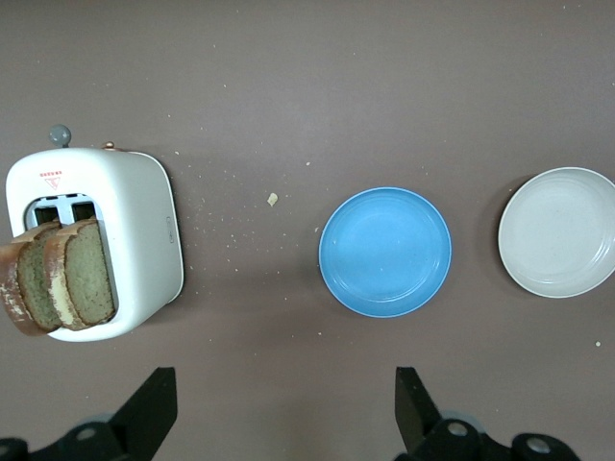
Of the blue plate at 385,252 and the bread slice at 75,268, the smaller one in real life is the bread slice.
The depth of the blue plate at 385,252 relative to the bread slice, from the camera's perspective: farther.
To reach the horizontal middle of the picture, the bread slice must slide right.
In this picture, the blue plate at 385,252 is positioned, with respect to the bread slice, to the right.
